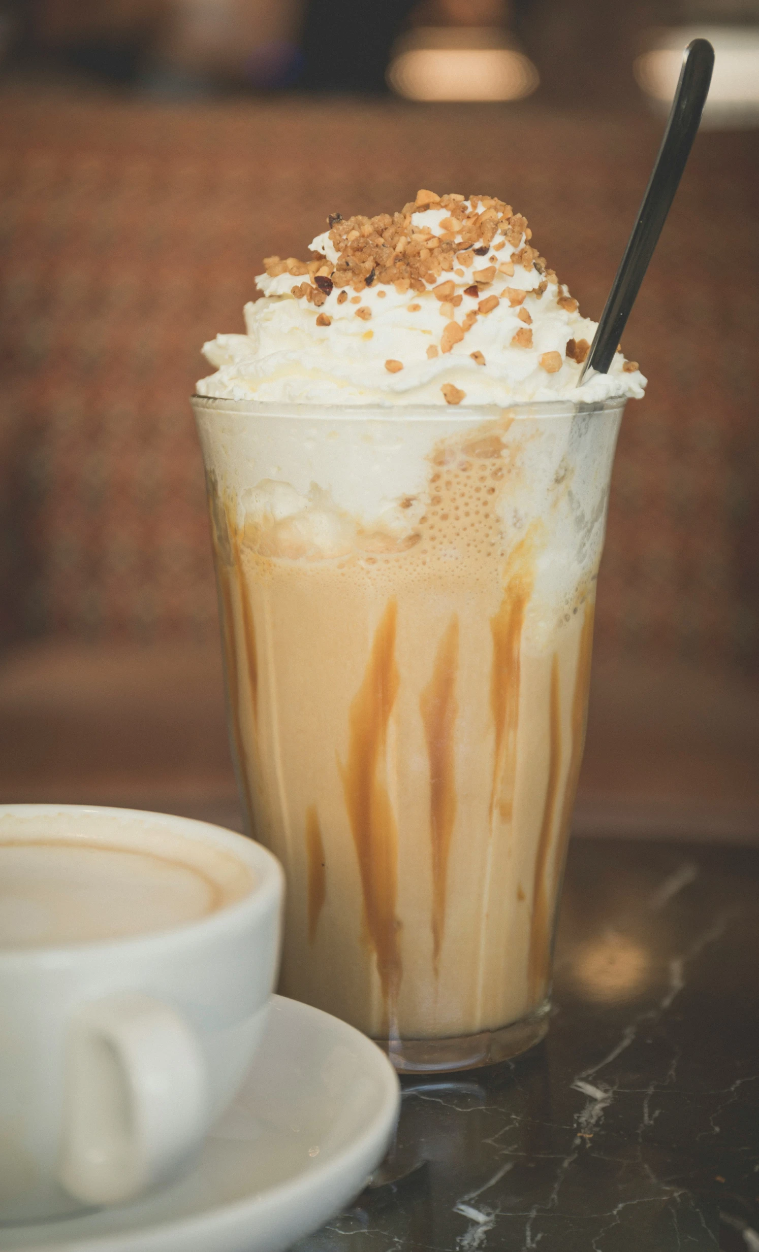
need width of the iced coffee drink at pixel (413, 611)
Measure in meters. 0.077 m
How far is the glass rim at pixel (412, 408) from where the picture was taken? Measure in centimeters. 40.4 cm
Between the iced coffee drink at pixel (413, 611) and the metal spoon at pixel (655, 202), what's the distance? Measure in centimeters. 9.7 cm
